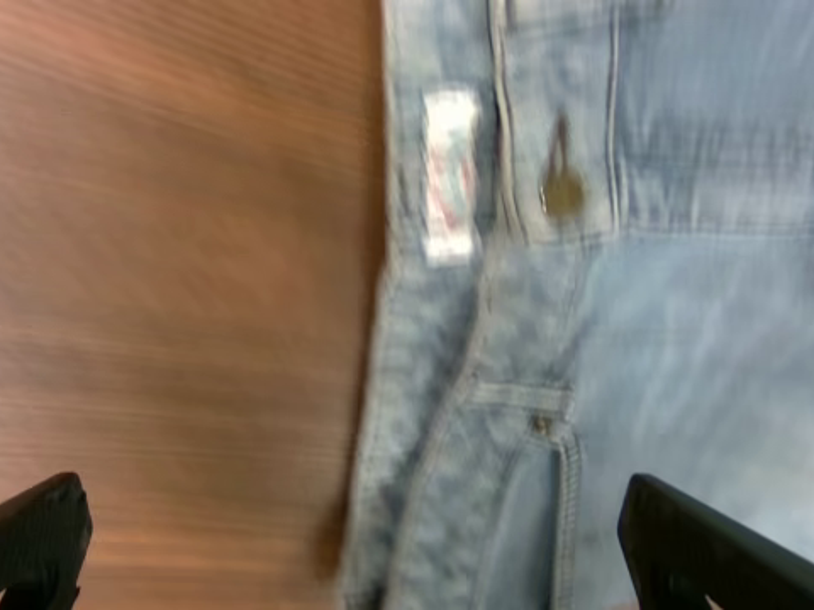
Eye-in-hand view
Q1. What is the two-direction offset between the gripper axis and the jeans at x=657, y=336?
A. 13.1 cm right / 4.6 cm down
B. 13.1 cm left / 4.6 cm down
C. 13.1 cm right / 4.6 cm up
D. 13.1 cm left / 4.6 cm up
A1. A

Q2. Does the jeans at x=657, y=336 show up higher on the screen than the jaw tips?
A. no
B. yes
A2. B

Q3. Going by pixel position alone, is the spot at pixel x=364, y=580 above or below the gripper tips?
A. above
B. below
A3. B

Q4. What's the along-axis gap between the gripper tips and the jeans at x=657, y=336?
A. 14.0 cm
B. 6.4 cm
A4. A

